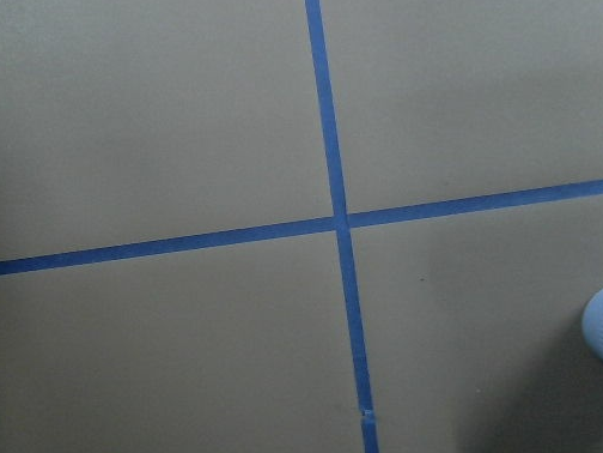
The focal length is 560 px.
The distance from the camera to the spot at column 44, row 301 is 39.4 cm.
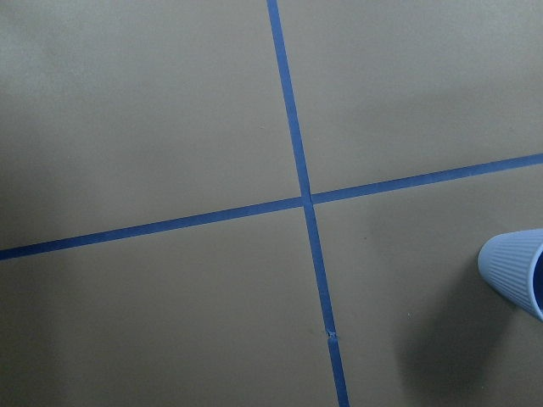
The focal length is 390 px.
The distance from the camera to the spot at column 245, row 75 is 38.9 cm.
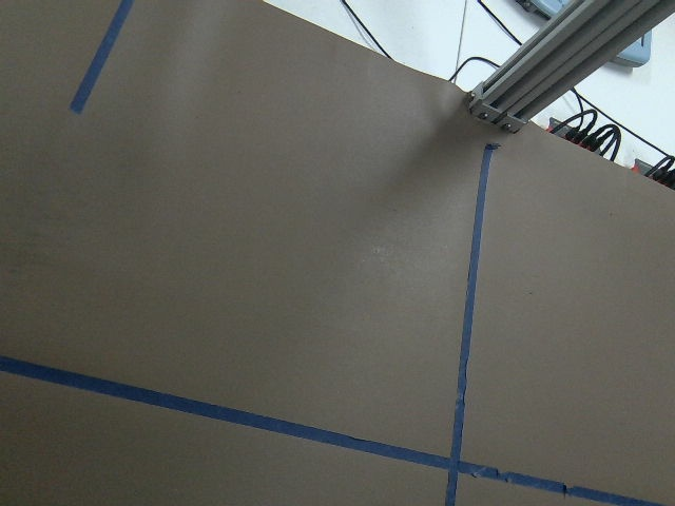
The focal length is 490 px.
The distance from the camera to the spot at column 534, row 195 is 56.5 cm.
